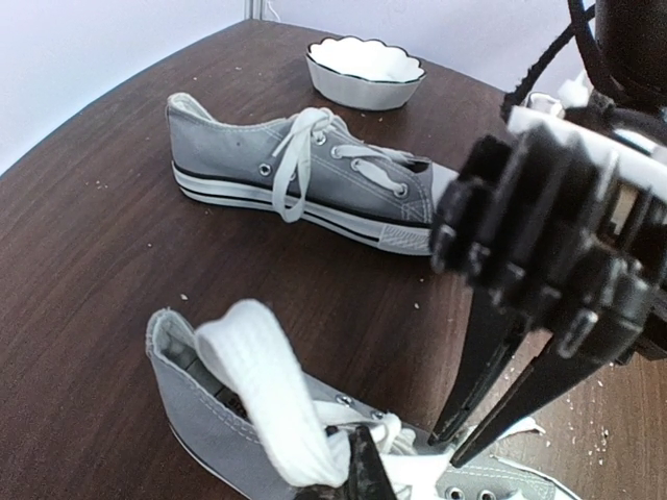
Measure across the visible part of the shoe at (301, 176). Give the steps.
Real size ≈ 7.7 cm
Edge pixels: (289, 221), (320, 109)
Size in pixels = √((320 − 289)² + (221 − 109)²) = 116 px
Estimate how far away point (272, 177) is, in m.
0.23
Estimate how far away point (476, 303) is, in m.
0.12
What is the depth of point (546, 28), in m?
0.42
